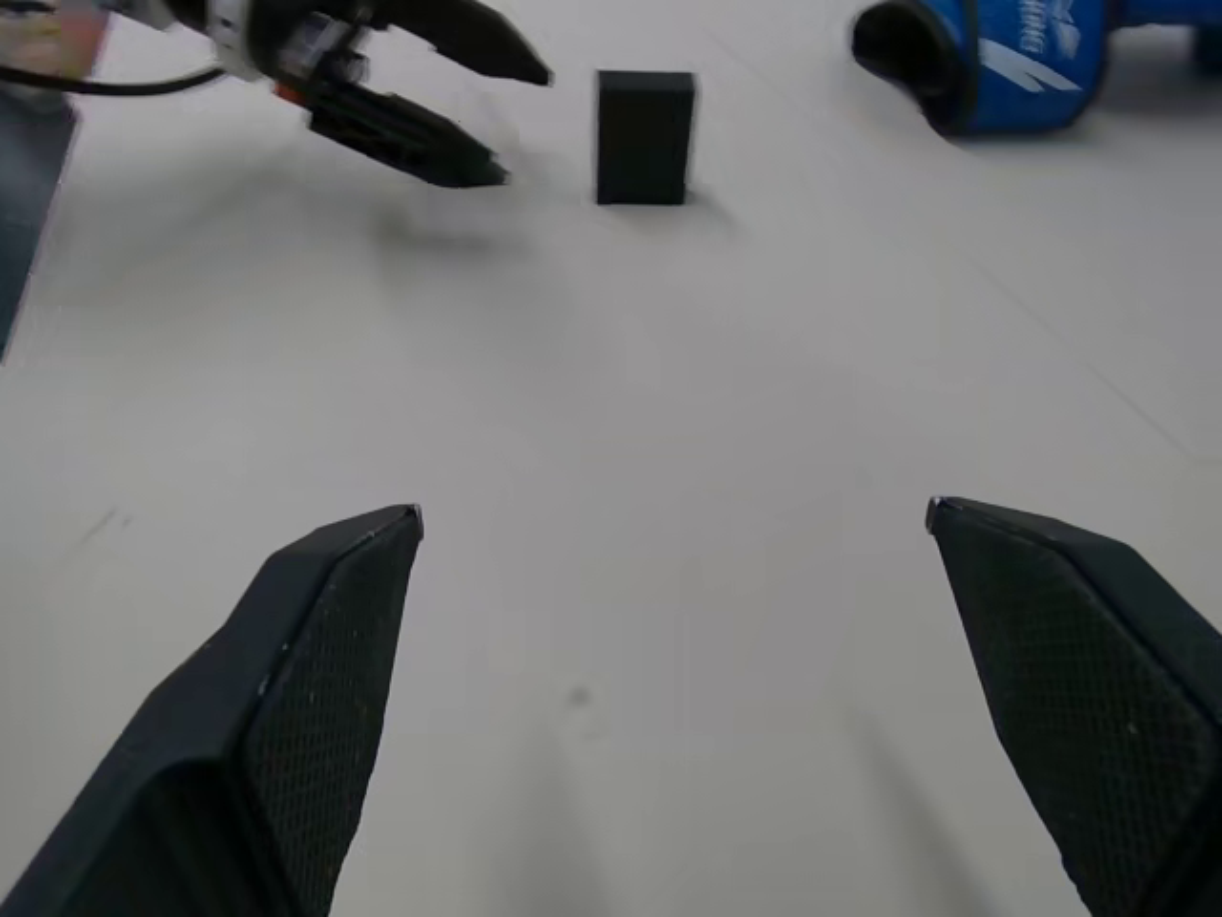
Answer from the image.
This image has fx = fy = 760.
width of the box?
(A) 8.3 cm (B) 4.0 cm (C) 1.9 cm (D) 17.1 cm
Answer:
(B)
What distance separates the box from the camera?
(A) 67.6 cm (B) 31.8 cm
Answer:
(B)
